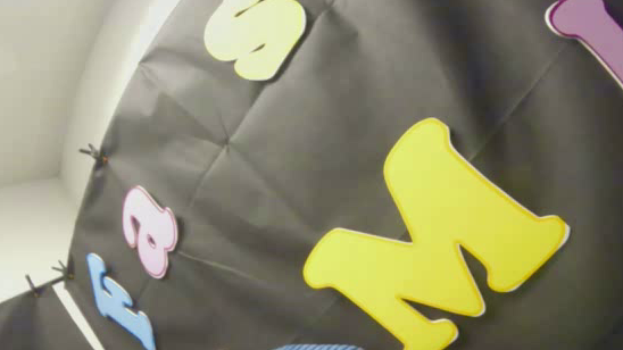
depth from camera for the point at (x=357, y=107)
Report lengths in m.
0.566m
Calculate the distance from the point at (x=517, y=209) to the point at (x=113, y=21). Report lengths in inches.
88.1in
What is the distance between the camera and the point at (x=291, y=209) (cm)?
61.1cm
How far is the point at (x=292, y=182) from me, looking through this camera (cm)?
61.3cm
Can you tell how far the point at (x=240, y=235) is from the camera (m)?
0.659m
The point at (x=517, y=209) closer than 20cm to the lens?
no
